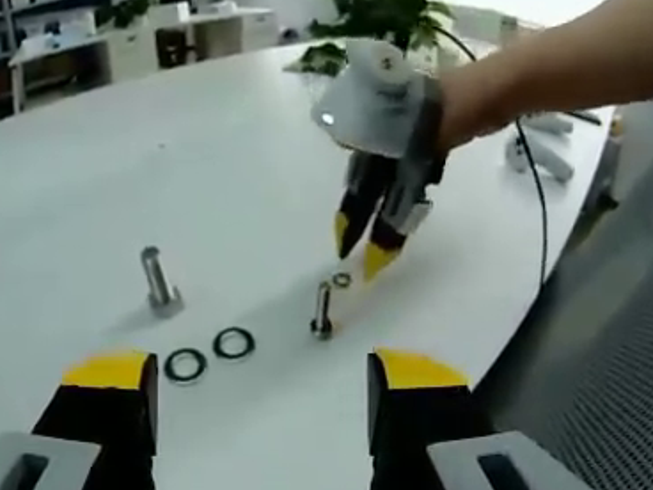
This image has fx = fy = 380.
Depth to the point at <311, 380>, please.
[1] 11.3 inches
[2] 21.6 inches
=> [1] 11.3 inches
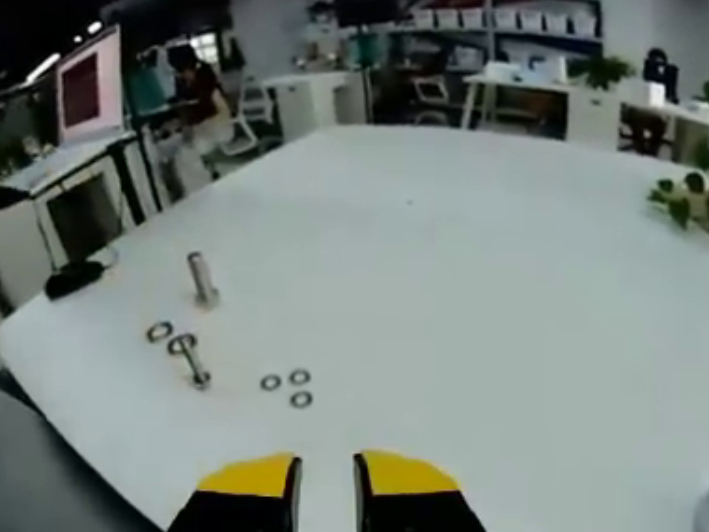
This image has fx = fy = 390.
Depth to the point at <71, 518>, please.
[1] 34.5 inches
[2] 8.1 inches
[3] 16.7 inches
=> [2] 8.1 inches
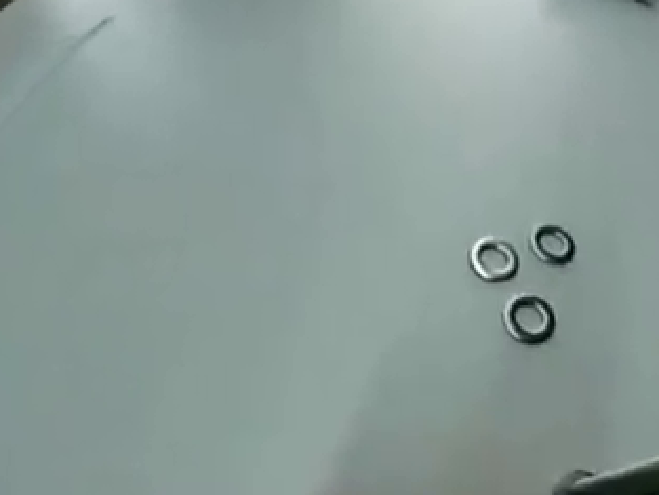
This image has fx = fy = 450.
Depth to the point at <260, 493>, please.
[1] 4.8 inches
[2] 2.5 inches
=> [1] 4.8 inches
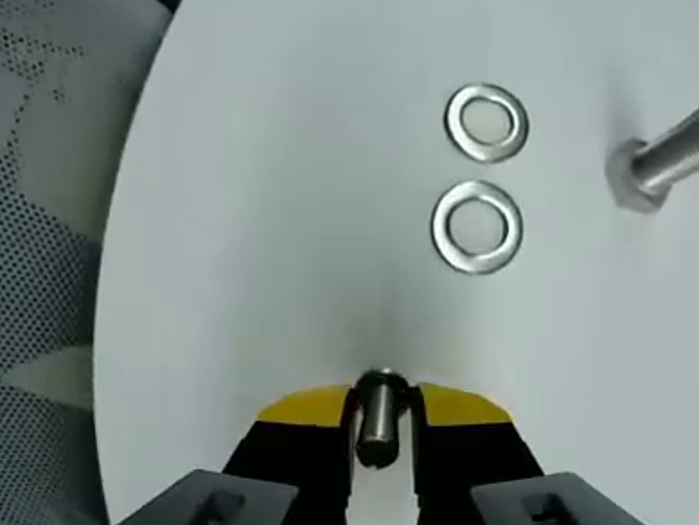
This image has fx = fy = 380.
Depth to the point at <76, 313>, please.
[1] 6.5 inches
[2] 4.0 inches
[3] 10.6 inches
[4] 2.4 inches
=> [1] 6.5 inches
